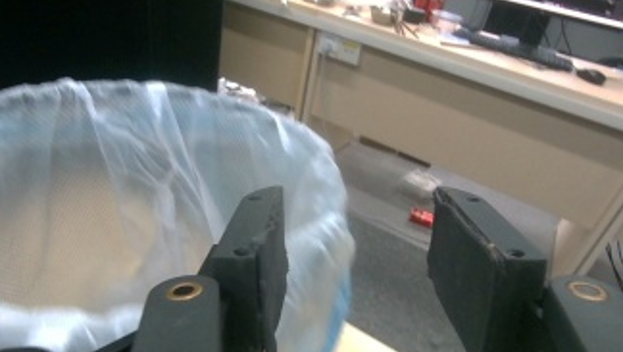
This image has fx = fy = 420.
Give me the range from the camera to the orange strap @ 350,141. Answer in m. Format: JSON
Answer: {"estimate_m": null}
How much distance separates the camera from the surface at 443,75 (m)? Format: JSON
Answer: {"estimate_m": 1.40}
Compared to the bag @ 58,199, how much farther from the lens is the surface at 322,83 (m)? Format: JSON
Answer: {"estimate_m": 1.37}
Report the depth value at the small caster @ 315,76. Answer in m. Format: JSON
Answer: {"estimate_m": null}
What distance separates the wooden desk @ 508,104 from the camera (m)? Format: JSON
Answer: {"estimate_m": 1.33}
